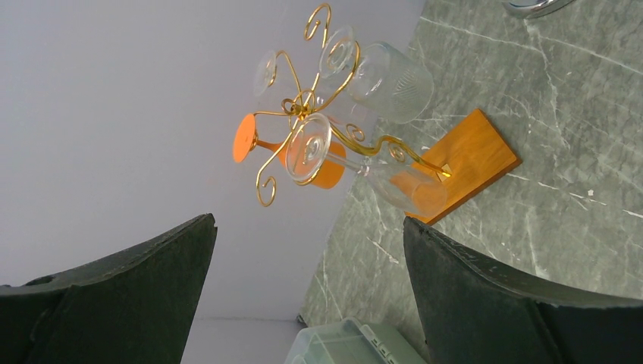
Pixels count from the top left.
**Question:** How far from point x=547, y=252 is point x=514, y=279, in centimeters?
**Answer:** approximately 44.8 centimeters

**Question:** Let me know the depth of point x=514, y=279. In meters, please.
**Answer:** approximately 0.079 meters

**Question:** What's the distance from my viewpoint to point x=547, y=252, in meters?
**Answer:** approximately 0.437 meters

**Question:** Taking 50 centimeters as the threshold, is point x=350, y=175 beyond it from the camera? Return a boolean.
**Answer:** true

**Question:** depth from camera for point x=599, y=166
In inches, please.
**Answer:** approximately 16.3 inches

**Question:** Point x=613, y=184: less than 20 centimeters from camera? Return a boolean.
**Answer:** false

